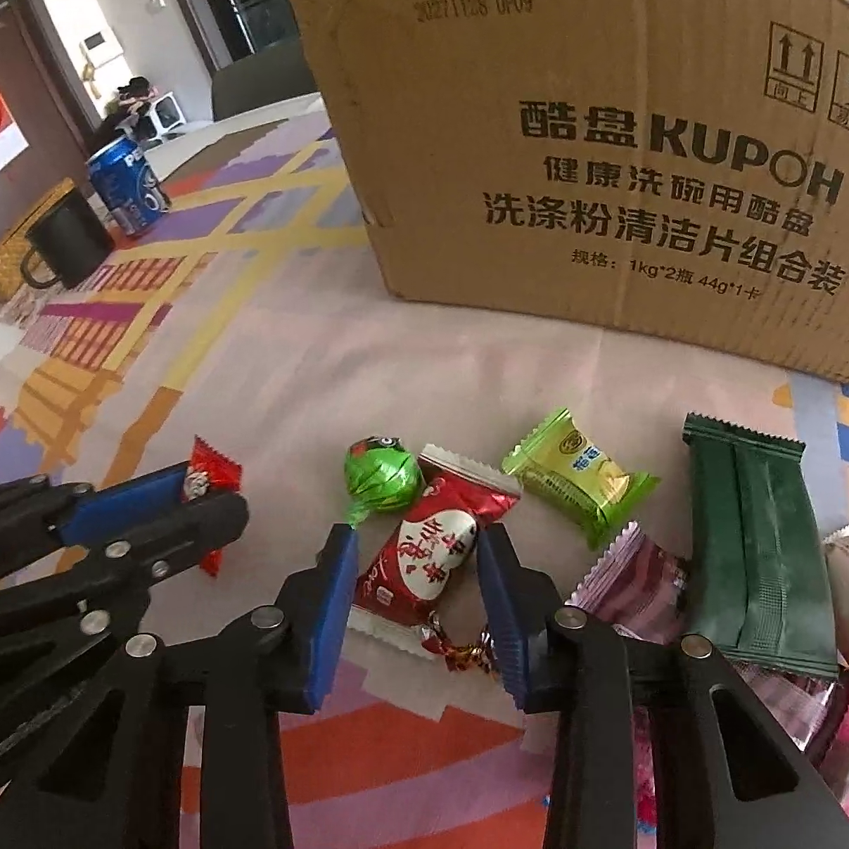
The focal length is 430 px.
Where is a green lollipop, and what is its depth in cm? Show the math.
Pixel: (380, 473)
Edge pixels: (366, 438), (389, 513)
Apparent size = √((389 - 366)² + (513 - 438)²) = 78 px
True size ≈ 2.5 cm
Distance = focal length × true size / apparent size = 430 × 2.5 / 78 = 13.8 cm
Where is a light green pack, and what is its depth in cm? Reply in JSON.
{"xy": [577, 480], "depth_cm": 12.0}
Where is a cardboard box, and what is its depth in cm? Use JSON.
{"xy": [622, 146], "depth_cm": 9.6}
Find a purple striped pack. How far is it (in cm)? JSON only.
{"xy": [636, 589], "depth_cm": 9.3}
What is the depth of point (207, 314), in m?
0.236
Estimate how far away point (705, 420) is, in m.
0.123
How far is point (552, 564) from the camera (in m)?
0.122
